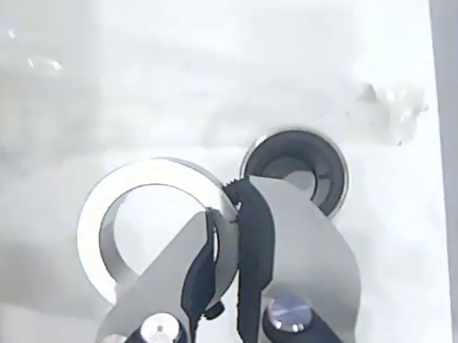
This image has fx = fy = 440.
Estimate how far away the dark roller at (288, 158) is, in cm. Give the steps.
Physical span ≈ 4.7 cm
Endpoints: (256, 143), (347, 187)
Span in the image = sqrt((347 - 256)^2 + (187 - 143)^2) = 101 px
Depth = focal length * physical span / span in the image = 440 * 4.7 / 101 = 20.5 cm
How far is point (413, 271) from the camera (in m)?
0.268
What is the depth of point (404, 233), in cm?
26.7
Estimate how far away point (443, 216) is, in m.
0.264
